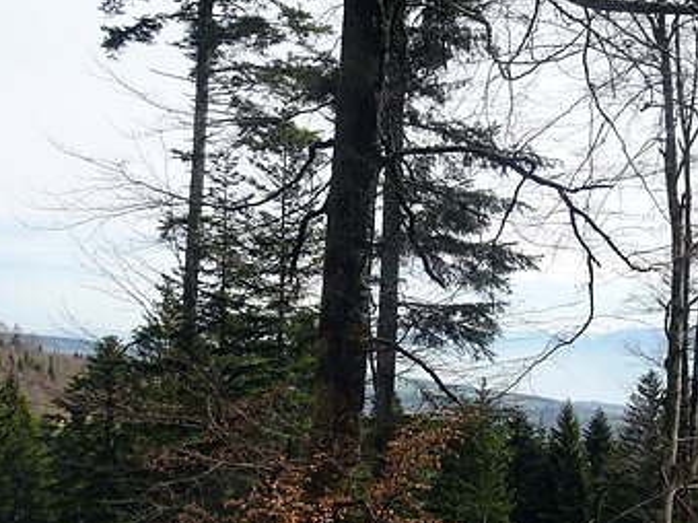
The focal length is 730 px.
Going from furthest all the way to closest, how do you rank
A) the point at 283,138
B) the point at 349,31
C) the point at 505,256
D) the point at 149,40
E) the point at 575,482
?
the point at 575,482 → the point at 149,40 → the point at 505,256 → the point at 283,138 → the point at 349,31

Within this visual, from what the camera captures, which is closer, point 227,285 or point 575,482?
point 227,285

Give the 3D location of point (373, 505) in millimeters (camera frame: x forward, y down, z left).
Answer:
(6451, 2215, -229)

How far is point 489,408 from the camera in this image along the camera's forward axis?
6057mm

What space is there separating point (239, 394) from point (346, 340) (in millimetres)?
7216

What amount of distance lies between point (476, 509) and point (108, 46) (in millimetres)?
13612

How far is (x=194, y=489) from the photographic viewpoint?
11666 mm

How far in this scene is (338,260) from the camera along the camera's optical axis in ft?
18.2

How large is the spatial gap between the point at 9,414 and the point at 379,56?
87.8 feet

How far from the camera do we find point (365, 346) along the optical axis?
554 centimetres

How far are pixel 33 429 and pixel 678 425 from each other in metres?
27.7

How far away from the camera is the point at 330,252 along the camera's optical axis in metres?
5.62

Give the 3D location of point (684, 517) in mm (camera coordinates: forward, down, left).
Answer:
(10470, 3911, -5128)

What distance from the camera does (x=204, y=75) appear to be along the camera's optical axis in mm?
15898

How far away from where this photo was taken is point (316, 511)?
5.51 metres

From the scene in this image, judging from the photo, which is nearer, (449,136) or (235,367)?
(235,367)

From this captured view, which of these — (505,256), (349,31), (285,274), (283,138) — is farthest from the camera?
(505,256)

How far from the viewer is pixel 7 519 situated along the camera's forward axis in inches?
1030

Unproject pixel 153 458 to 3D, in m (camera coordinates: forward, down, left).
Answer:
(10.86, 2.93, 2.87)

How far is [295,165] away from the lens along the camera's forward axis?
1194 cm

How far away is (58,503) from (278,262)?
55.6 feet

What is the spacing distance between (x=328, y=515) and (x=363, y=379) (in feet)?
3.47

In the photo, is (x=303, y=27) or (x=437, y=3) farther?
(x=303, y=27)
